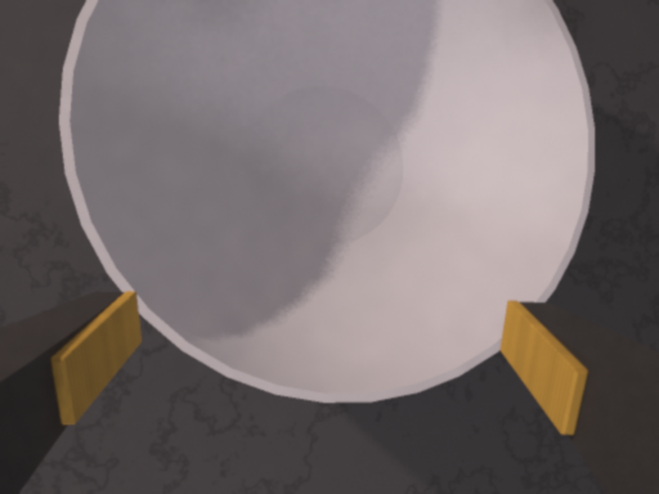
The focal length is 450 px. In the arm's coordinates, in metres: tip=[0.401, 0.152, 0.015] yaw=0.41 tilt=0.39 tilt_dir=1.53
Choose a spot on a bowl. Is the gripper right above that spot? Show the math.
Bowl: at (328, 179)
Where the gripper would land: (285, 297)
Offset right in the image ~ 0.021 m
Offset up in the image ~ 0.055 m
Image right, in the arm's axes = (cos(yaw), sin(yaw)) = (cos(0.41), sin(0.41)) = (0.917, 0.399)
Image up, in the arm's axes = (-sin(yaw), cos(yaw)) = (-0.399, 0.917)
Move = offset right * image right + offset up * image up = 0.021 * (0.917, 0.399) + 0.055 * (-0.399, 0.917) = (-0.003, 0.059) m
New position = tip + move = (0.401, 0.152) + (-0.003, 0.059) = (0.398, 0.211) m
Distance to move = sqrt((-0.003)**2 + 0.059**2) = 0.059 m
Lined up (within 0.02 m)? 0.059 >= 0.02, so no
